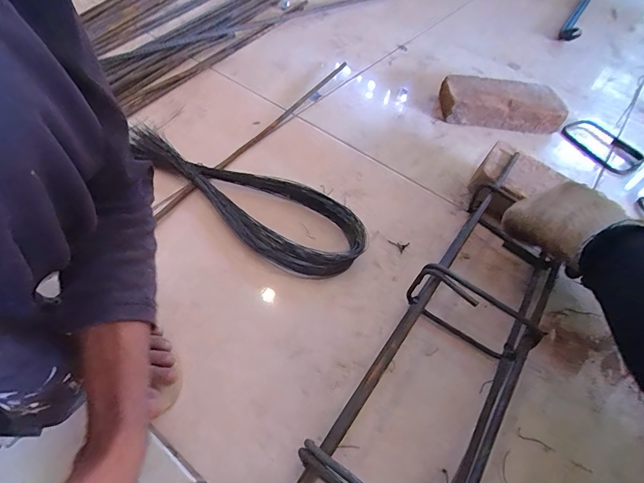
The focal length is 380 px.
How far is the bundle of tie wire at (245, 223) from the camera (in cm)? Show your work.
Edges: (129, 130), (358, 256)
Actual size: about 37.5 cm
Size in the image = sqrt((358 - 129)^2 + (256 - 130)^2) = 261 px
Depth = focal length * actual size / size in the image = 380 * 37.5 / 261 = 54.6 cm
